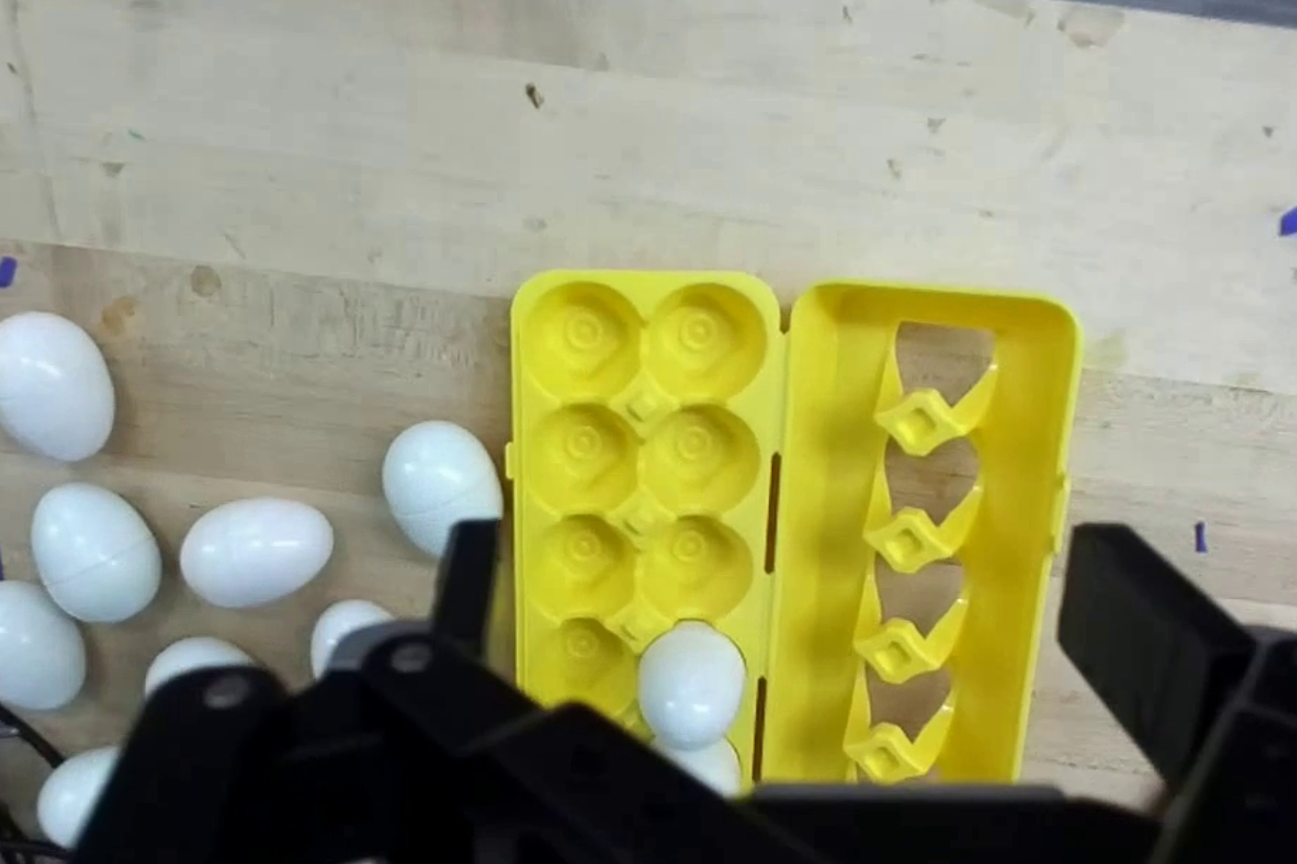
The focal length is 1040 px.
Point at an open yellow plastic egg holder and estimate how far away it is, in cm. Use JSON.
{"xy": [644, 480], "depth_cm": 41.8}
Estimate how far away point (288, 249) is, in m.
0.421
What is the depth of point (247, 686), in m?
0.107
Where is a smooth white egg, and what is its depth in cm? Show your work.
Location: (691, 681)
Endpoints: (692, 622), (692, 749)
Span in the image = 749 - 622 = 127 px
True span: about 5.1 cm
Depth = focal length * true span / span in the image = 1040 * 5.1 / 127 = 41.8 cm
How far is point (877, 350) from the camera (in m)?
0.417
